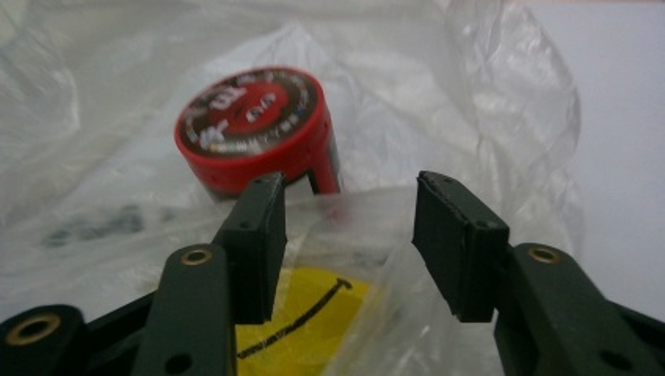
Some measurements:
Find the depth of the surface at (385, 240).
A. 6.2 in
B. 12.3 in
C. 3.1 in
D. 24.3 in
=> A
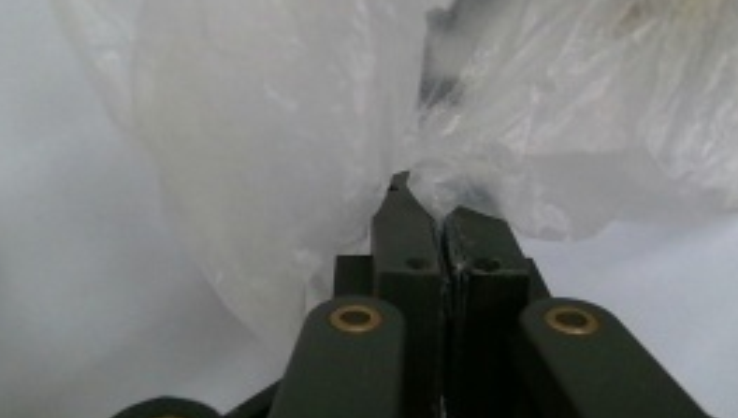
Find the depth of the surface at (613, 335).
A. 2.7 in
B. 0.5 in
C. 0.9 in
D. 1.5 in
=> A
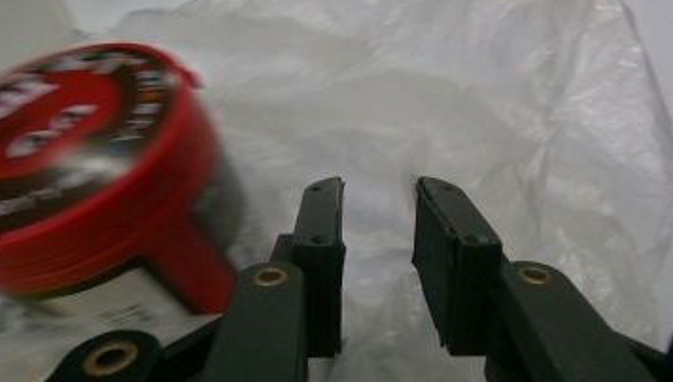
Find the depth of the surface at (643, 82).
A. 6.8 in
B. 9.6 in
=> A
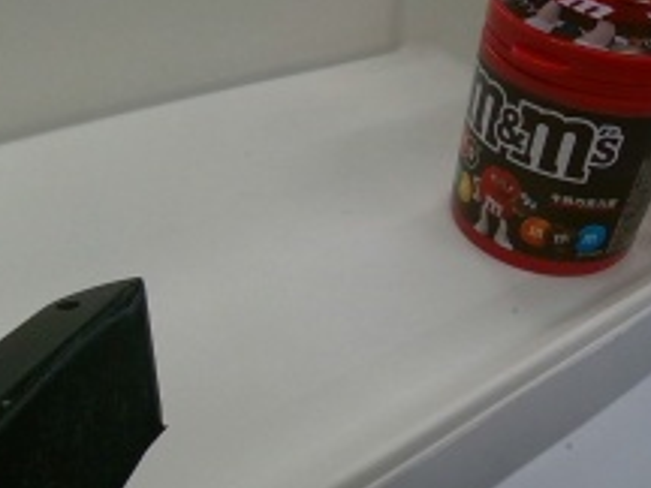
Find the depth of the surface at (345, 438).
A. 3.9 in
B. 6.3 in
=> B
